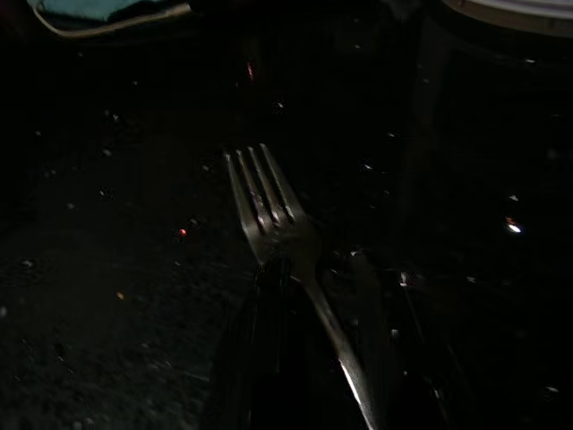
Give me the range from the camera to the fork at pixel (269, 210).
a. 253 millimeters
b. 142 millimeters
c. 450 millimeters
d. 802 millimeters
b

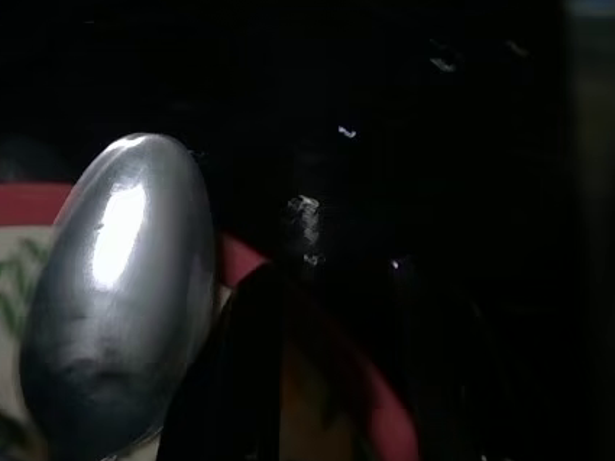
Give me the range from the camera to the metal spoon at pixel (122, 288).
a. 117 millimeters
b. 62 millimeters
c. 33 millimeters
a

